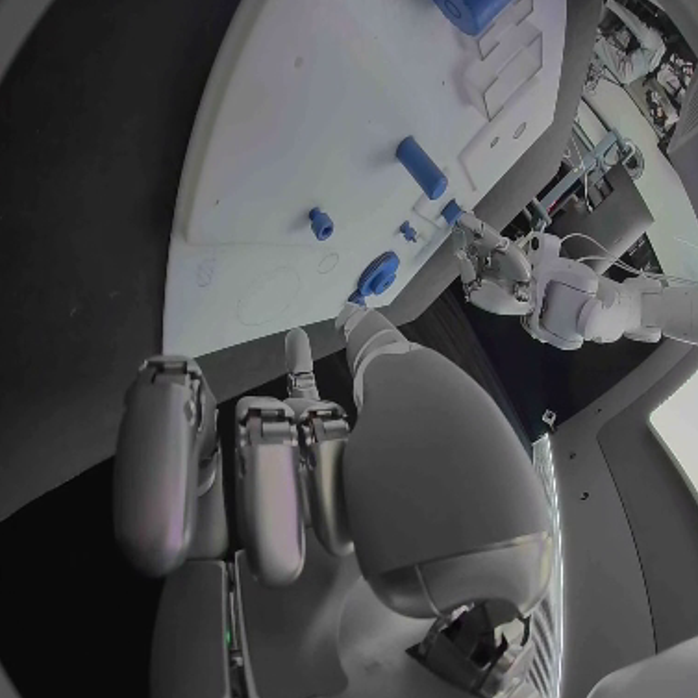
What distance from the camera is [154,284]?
0.12m

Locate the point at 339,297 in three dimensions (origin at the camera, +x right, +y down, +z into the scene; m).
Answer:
(-0.011, -0.049, 0.293)

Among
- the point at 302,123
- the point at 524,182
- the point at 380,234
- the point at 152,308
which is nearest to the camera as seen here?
the point at 302,123

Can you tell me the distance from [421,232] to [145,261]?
289mm

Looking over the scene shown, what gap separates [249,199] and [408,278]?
1.108ft

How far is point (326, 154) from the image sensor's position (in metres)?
0.12

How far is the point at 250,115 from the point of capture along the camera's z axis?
0.08 m

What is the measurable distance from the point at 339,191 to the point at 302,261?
0.06 meters

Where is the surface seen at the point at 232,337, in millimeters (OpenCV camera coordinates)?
(-102, -9, 207)

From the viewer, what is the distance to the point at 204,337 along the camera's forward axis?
0.589 feet

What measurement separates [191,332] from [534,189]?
0.74 meters

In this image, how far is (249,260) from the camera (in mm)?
155

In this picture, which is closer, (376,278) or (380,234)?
(380,234)

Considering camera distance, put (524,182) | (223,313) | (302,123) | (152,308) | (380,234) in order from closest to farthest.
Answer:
(302,123), (152,308), (223,313), (380,234), (524,182)

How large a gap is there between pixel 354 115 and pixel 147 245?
0.12m

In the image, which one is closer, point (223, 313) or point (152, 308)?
point (152, 308)

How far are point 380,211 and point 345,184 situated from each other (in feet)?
0.23

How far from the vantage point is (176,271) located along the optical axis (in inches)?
4.78

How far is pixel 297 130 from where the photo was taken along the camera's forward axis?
3.78 inches

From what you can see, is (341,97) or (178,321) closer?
(341,97)

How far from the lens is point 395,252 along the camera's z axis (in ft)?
0.98

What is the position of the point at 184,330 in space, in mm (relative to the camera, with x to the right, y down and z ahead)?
(-118, -12, 158)

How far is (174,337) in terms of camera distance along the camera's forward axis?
155mm
